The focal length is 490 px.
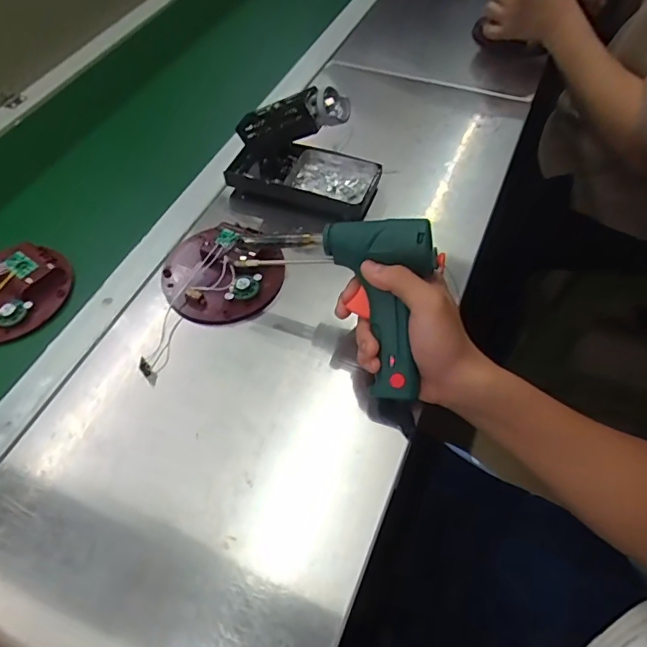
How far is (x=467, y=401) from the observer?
38.5 centimetres

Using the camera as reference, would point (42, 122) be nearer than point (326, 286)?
No

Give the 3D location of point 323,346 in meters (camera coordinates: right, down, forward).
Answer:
(0.000, 0.025, 0.541)

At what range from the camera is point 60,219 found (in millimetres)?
969

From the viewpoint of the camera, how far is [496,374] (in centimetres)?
37.8

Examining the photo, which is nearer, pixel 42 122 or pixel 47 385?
pixel 47 385

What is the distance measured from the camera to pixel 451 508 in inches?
20.62

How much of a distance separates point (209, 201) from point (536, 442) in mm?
424

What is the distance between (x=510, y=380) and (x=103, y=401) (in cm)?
34.3

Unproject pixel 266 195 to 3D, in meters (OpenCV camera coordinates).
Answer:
(-0.065, -0.146, 0.557)

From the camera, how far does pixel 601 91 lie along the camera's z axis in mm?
623

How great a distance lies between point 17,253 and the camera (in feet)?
1.66

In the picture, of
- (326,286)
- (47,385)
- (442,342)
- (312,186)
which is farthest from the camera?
(312,186)

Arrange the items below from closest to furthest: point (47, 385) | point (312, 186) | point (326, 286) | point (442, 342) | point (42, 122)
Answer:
point (442, 342)
point (47, 385)
point (326, 286)
point (312, 186)
point (42, 122)

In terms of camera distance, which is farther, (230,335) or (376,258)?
(230,335)

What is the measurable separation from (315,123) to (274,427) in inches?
11.52

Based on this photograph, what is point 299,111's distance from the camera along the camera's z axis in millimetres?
485

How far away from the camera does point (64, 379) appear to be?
0.43 meters

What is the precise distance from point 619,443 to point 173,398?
1.232 ft

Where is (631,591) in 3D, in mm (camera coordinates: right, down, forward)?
(278, 241, 438)

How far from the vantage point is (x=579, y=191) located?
2.356ft

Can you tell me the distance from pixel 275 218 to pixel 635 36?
467 mm

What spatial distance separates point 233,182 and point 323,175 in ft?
0.34
